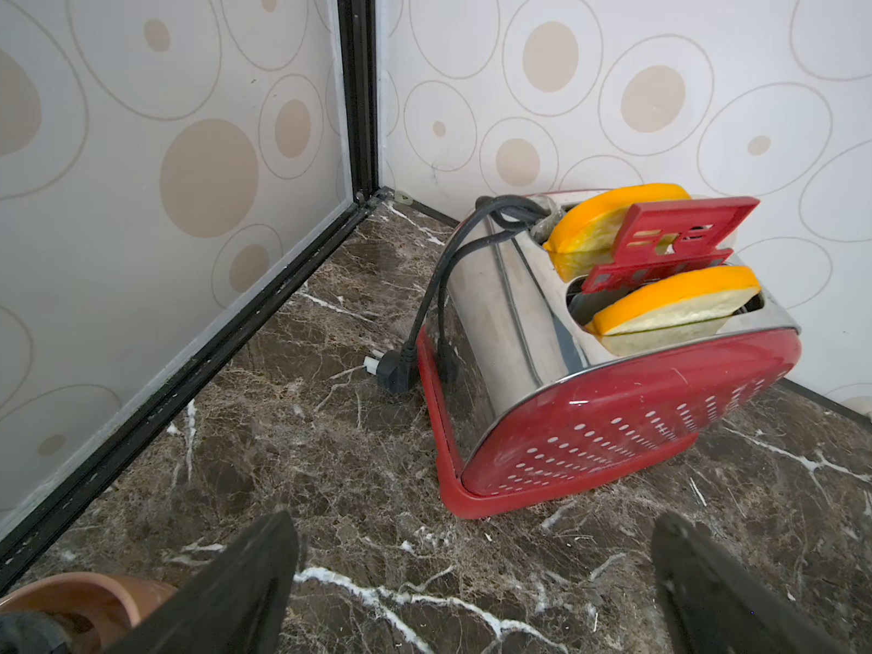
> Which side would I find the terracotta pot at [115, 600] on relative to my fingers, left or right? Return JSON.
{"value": "left"}
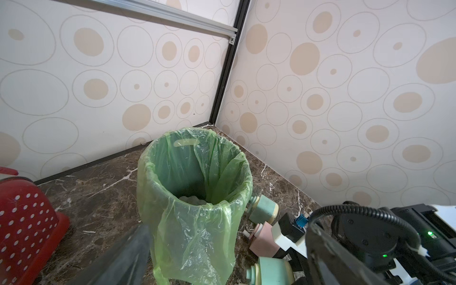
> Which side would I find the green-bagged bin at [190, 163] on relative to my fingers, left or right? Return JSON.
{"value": "left"}
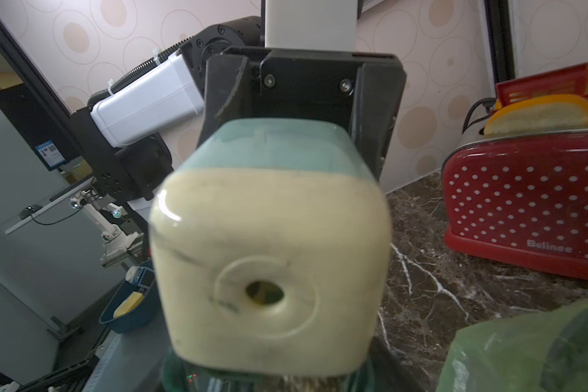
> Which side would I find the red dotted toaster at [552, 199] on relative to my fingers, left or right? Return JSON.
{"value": "right"}
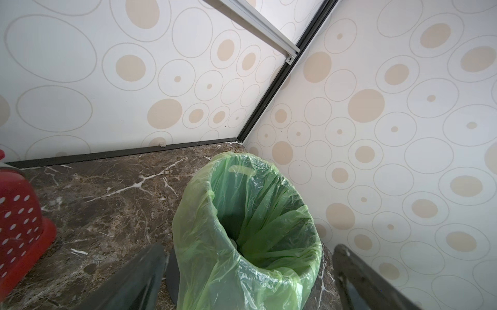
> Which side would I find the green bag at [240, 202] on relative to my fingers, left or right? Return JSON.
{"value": "left"}
